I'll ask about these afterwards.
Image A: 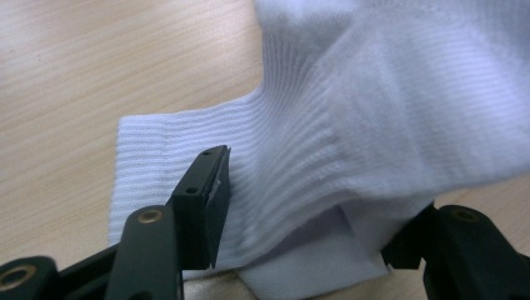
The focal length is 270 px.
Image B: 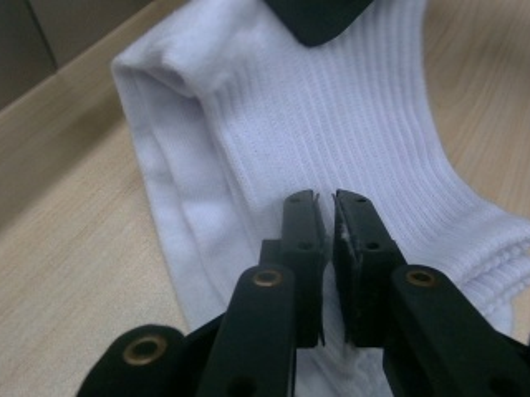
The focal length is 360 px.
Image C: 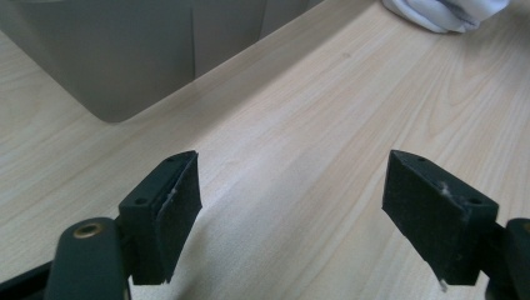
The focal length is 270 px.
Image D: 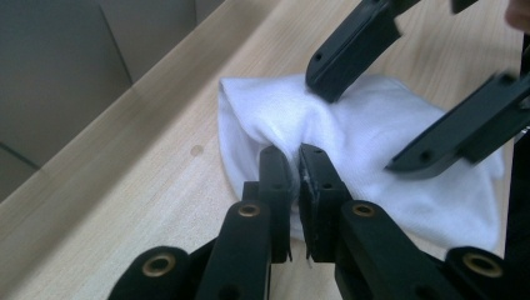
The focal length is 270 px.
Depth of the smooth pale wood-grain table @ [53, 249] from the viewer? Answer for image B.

About 11.0 centimeters.

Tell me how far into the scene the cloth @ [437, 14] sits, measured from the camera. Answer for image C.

About 23.1 centimeters.

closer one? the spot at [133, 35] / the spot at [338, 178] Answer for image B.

The spot at [338, 178].

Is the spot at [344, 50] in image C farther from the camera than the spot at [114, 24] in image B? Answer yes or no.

Yes.

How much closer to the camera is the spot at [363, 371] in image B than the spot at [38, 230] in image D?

2.3 centimeters.

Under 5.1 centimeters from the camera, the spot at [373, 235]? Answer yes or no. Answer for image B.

No.

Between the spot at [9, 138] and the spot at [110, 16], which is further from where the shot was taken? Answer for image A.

The spot at [110, 16].

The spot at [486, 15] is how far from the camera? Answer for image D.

About 22.8 centimeters.

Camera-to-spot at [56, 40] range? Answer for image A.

About 16.3 centimeters.

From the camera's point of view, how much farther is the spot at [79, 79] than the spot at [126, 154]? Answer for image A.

About 4.7 centimeters.

